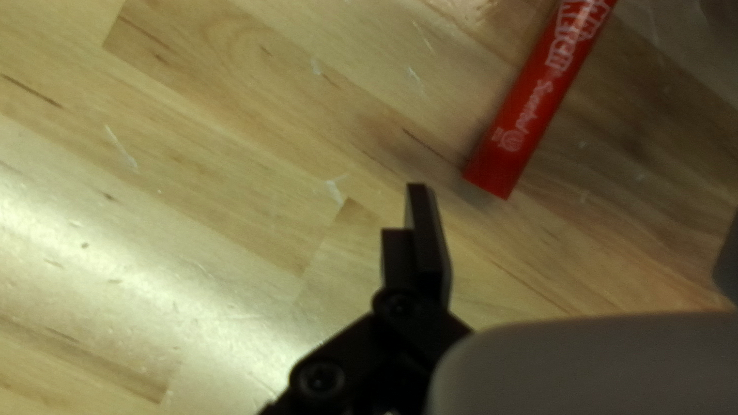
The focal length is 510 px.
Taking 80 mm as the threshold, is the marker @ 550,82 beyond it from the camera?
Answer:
Yes
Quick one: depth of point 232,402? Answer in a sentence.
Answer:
Point 232,402 has a depth from the camera of 197 mm.
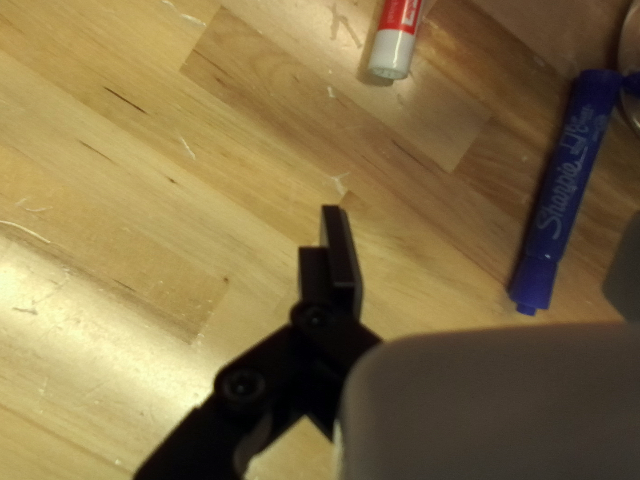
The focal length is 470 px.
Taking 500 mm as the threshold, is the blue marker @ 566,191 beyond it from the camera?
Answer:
No
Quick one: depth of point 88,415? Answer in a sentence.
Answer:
Point 88,415 has a depth from the camera of 220 mm.
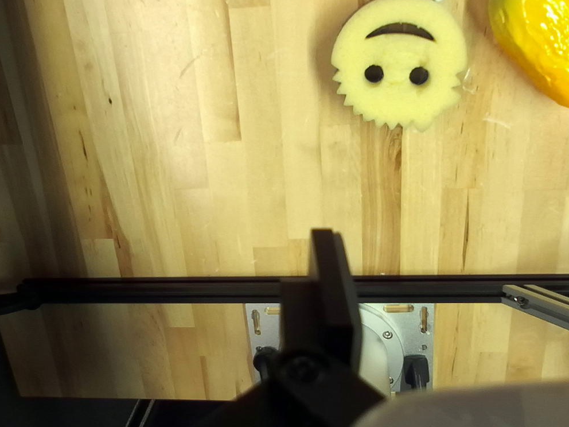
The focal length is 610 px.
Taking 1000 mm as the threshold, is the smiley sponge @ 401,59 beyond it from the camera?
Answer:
No
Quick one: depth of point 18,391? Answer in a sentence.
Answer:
Point 18,391 has a depth from the camera of 703 mm.
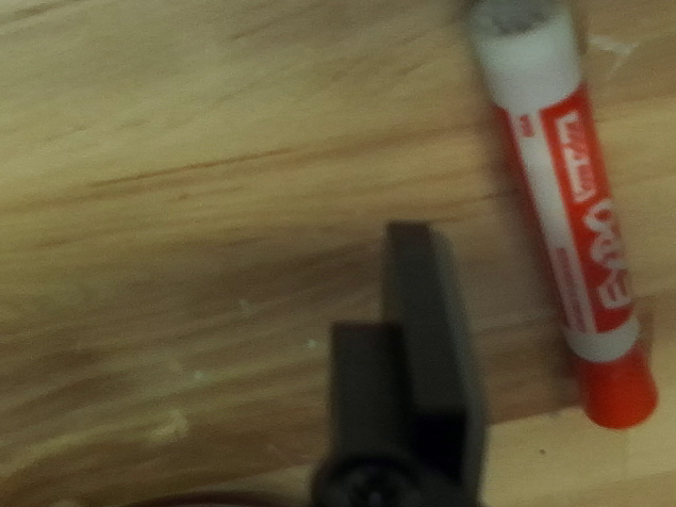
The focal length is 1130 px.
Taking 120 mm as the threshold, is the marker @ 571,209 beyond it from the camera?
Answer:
Yes
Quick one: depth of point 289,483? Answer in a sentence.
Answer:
Point 289,483 has a depth from the camera of 295 mm.
